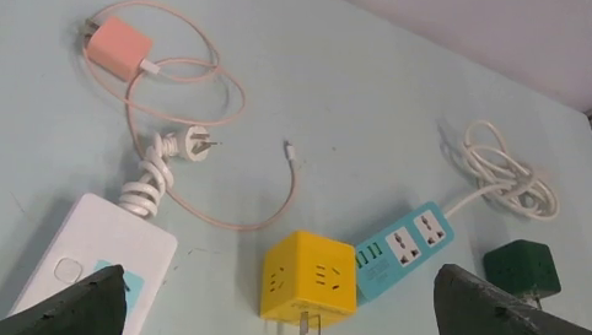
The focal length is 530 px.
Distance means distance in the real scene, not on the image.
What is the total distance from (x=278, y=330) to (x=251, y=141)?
18.3cm

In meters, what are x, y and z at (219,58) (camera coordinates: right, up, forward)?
(-0.077, 0.109, 0.540)

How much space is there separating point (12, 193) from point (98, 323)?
29.2 cm

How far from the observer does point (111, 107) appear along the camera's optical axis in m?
0.45

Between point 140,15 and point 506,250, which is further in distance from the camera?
point 506,250

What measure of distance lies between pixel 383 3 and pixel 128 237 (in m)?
0.51

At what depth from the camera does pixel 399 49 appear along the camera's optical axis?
28.87 inches

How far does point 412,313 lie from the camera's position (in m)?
0.52

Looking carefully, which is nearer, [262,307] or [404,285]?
[262,307]

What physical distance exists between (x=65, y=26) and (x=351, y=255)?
31.6 cm

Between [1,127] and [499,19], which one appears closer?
[1,127]

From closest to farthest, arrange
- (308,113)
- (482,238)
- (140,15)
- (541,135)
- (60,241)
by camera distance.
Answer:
(60,241)
(140,15)
(308,113)
(482,238)
(541,135)

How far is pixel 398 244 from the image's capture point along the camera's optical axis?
0.51 metres

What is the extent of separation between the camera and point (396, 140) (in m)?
0.64

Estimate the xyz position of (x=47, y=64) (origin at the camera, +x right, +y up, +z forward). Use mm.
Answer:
(-205, 84, 437)

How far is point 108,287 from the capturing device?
5.22 inches

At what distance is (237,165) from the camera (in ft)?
1.61

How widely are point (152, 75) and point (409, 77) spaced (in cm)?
36.1

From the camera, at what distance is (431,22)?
765 millimetres

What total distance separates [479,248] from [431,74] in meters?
0.26

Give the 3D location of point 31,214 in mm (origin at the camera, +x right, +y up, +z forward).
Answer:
(-190, -34, 371)

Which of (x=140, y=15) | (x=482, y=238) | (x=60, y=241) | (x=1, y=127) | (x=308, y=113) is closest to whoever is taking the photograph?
(x=60, y=241)

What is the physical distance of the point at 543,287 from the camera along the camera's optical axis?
562mm
